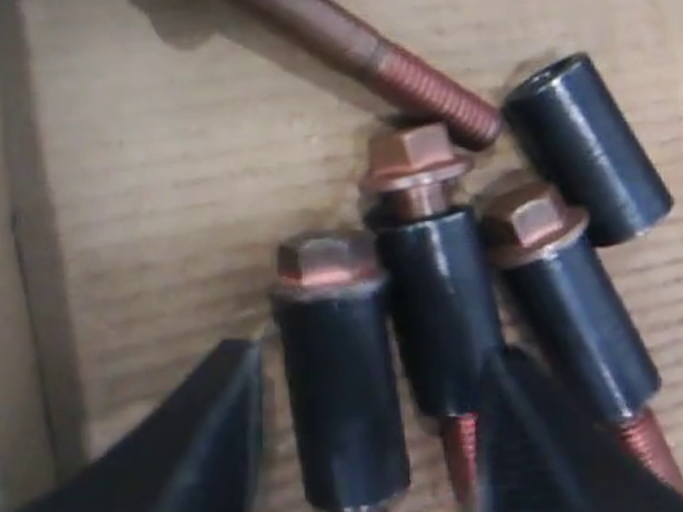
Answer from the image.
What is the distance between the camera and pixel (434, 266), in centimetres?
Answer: about 12.3 cm
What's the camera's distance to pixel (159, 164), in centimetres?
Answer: about 12.5 cm
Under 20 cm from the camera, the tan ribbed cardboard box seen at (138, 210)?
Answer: yes
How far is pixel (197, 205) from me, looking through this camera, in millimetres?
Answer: about 127 mm
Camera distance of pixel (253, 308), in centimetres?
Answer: about 13.1 cm
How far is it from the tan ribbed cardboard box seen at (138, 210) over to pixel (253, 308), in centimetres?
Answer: about 2.4 cm
